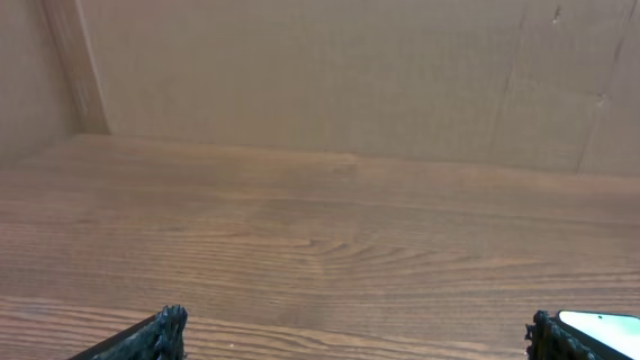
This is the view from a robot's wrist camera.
### Report the phone at pixel (623, 332)'s offset above or below the gripper's aim line in the tool frame.
0.153 meters down

### Is the target, the phone at pixel (623, 332), left or right of where the fingers are?
right

### How much reach is still needed along the approach axis to get level with the phone at pixel (623, 332)?
0.149 meters

